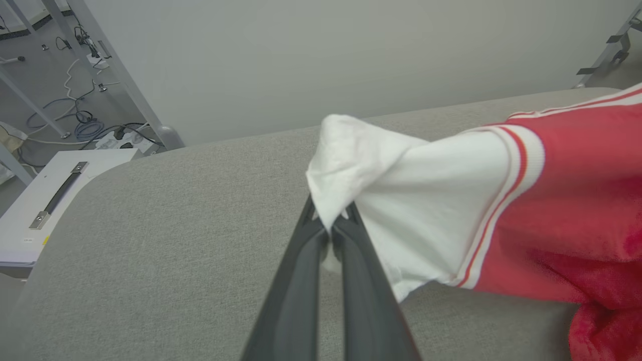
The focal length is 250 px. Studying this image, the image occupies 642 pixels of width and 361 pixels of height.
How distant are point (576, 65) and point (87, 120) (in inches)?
70.36

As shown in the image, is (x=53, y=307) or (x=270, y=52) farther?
(x=270, y=52)

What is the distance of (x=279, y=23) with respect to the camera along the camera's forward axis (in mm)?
459

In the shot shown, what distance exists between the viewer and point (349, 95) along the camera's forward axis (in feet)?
1.977

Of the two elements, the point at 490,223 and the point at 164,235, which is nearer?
the point at 490,223

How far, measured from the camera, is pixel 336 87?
22.93 inches

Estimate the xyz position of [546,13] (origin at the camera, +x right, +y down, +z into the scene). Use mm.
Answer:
(500, -352, 510)

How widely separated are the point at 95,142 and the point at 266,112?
832 mm

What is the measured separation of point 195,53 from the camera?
48.1 cm

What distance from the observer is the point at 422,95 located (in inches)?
24.99

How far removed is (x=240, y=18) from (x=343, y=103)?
29.2cm

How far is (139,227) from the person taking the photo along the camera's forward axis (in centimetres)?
28.8

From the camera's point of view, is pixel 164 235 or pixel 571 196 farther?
pixel 164 235

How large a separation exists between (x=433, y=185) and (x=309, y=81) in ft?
1.647

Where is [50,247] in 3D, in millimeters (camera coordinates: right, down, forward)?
(-342, 96, 291)

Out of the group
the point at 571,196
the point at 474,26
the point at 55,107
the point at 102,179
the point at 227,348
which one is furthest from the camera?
the point at 55,107

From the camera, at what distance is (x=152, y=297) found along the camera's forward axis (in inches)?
9.24

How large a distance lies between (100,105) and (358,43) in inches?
51.58

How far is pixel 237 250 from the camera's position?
259 millimetres

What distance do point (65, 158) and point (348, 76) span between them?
808mm

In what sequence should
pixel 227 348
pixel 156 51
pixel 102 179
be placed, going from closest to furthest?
pixel 227 348 → pixel 102 179 → pixel 156 51

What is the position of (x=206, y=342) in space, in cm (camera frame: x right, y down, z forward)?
(-10.0, 14.9, 20.8)

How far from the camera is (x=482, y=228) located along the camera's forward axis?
13.0 centimetres
